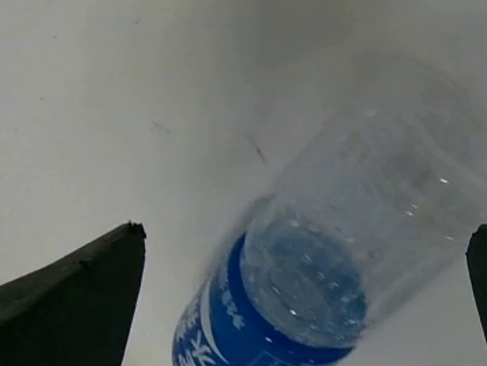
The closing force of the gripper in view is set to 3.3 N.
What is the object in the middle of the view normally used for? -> Holding a drink
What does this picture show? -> A clear plastic bottle with a blue label lies on a pale surface, with dark gripper fingers at the left and right edges.
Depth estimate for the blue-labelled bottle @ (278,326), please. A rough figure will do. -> 0.20 m
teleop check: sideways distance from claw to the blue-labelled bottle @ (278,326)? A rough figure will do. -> Left: 0.01 m
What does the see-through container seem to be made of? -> It seems to be made of clear plastic.
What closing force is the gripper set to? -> The gripper's closing force is set to 3.3 N.
